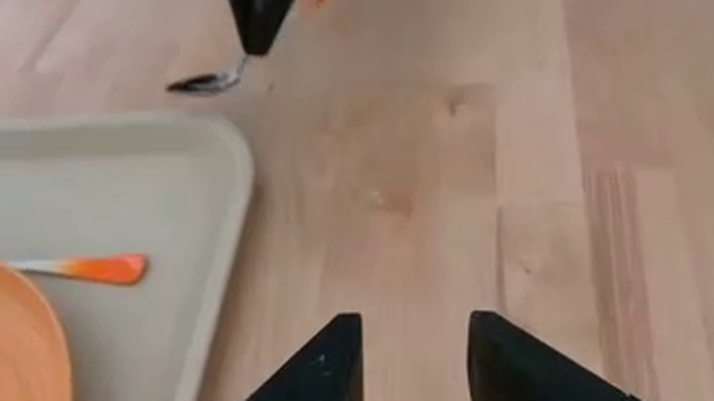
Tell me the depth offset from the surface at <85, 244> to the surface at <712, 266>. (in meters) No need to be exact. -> -0.09 metres
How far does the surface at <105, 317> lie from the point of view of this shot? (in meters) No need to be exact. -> 0.37 metres
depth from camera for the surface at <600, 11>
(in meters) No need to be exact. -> 0.44 metres
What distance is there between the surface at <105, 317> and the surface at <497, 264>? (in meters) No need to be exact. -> 0.22 metres
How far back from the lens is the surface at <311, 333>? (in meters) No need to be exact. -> 0.34 metres
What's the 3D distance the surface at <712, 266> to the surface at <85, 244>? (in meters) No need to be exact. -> 0.35 metres
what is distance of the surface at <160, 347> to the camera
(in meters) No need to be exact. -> 0.35 metres
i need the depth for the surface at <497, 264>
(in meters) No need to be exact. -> 0.34 metres
